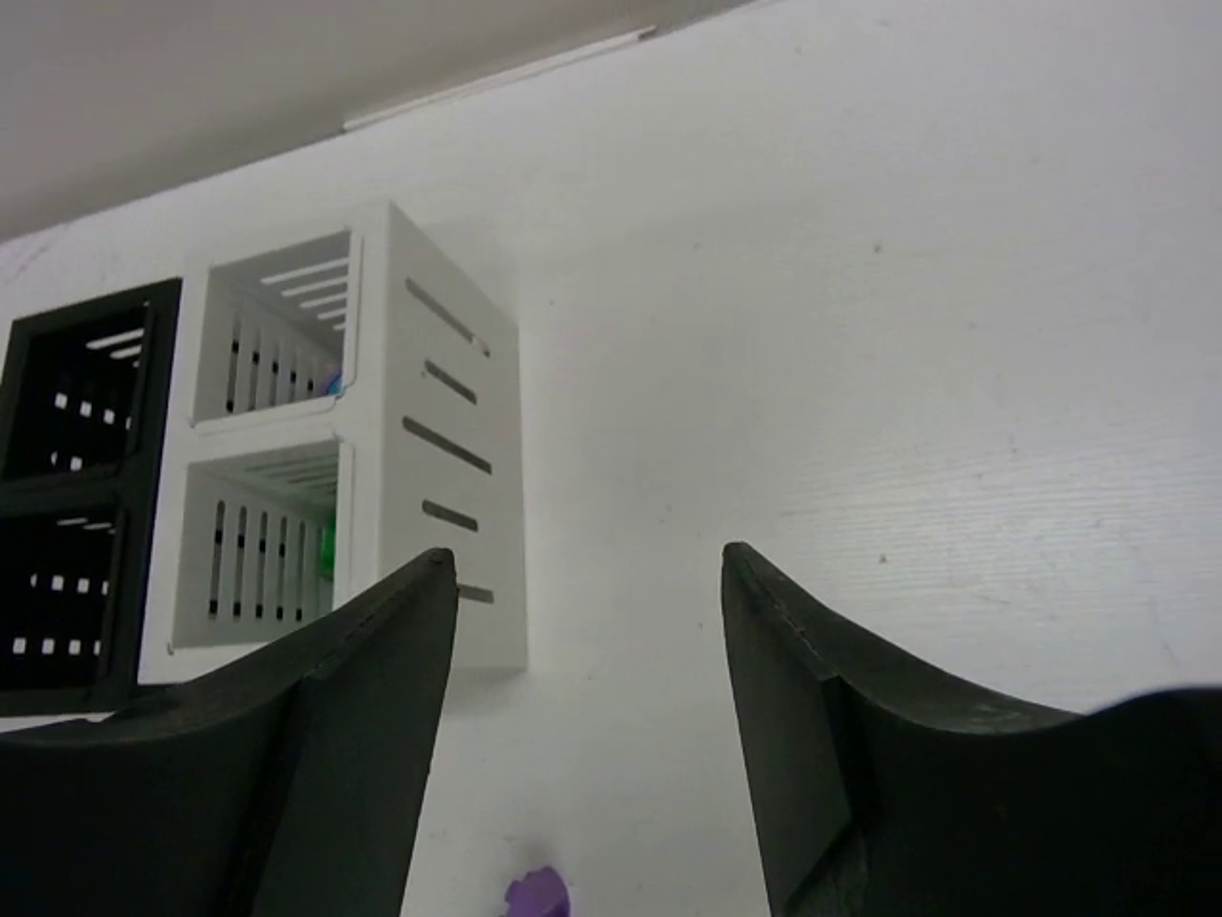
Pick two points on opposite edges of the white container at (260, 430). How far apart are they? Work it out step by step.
Actual size ≈ 16.2 cm
Edges: (164, 447), (519, 437)
Apparent size = sqrt((519 - 164)^2 + (447 - 437)^2) = 355 px
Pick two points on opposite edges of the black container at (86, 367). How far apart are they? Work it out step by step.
Actual size ≈ 18.4 cm
Edges: (48, 711), (94, 301)
Apparent size = sqrt((94 - 48)^2 + (711 - 301)^2) = 413 px
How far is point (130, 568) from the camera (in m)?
0.304
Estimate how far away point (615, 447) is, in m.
0.392
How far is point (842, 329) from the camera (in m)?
0.370
